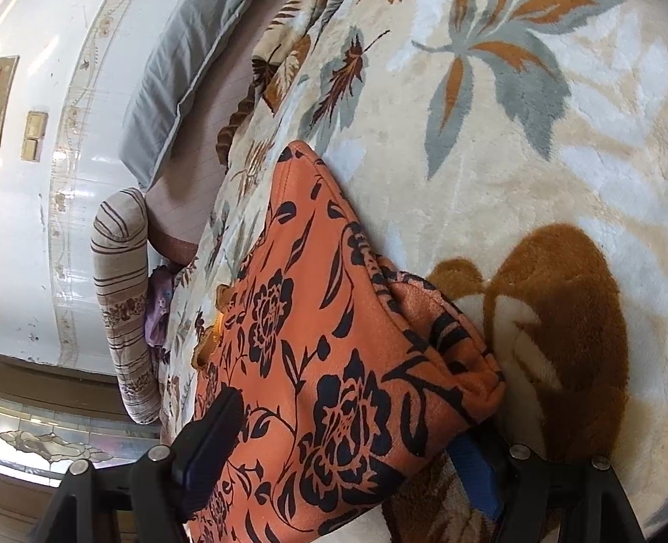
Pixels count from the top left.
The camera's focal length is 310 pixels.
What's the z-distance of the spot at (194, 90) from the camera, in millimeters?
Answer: Depth: 483 mm.
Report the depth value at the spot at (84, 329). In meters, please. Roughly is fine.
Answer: Roughly 1.03 m from the viewpoint.
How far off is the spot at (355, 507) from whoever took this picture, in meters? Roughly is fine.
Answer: 0.09 m from the camera.
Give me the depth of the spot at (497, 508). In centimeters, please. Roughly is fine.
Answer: 5 cm, roughly.
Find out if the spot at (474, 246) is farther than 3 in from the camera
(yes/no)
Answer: yes
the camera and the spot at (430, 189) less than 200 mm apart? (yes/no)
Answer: yes
